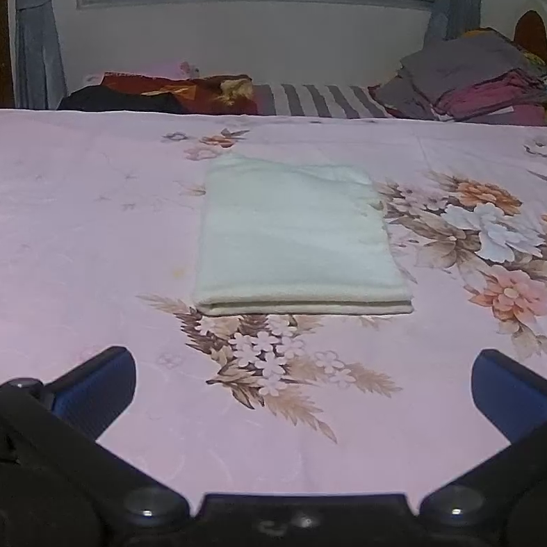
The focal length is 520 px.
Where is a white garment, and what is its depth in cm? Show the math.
Location: (292, 239)
Edge pixels: (200, 234), (386, 233)
Span in pixels = √((386 - 200)² + (234 - 233)²) = 186 px
True span ≈ 17.7 cm
Distance from the camera = focal length × true span / span in pixels = 520 × 17.7 / 186 = 49.5 cm
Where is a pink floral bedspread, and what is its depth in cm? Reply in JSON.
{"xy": [14, 242], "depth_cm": 47.6}
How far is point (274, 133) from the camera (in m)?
0.808
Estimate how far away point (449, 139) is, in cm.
84.8
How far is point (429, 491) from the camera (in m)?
0.278
